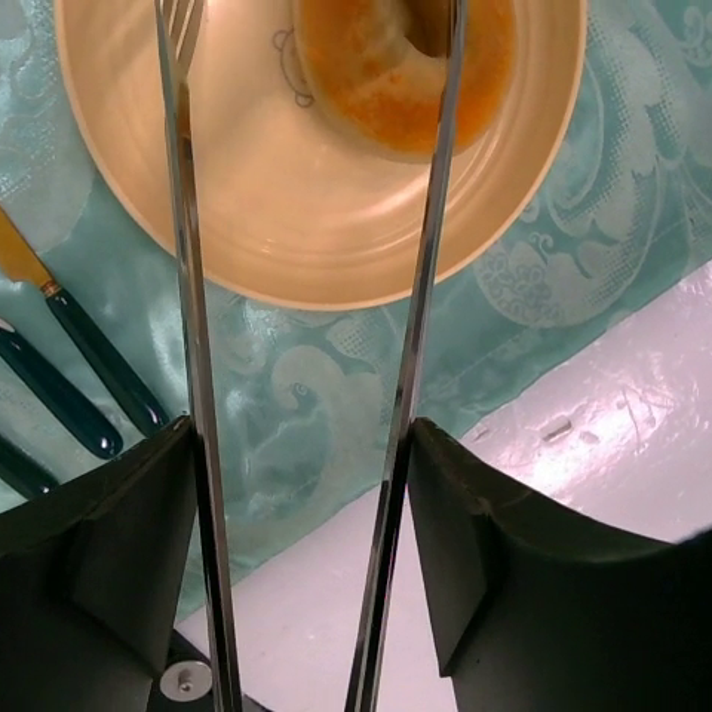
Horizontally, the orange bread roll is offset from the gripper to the right.
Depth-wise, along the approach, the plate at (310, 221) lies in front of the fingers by 4.9in.
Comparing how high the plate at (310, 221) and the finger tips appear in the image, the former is higher.
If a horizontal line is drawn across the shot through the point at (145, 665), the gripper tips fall above it.
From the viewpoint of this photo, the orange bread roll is 8.0in away.
